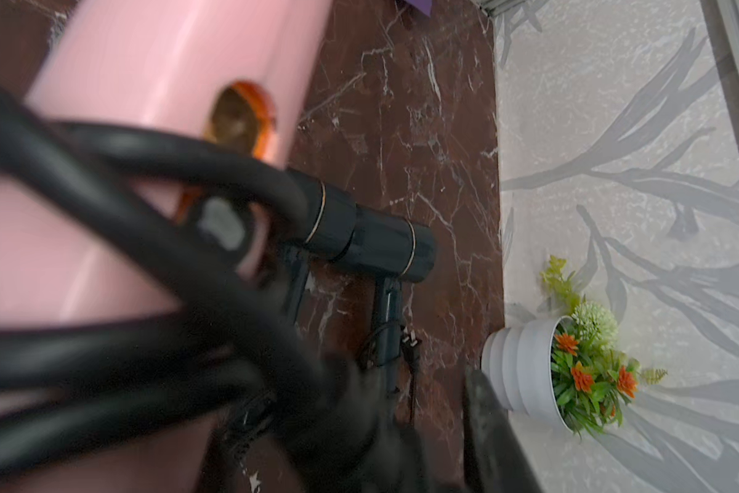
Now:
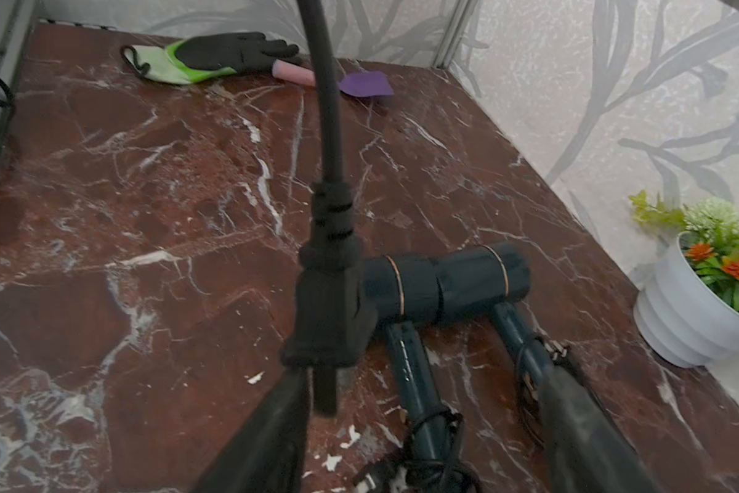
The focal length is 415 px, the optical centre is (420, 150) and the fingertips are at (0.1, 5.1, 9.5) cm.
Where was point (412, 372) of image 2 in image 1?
[286, 290]
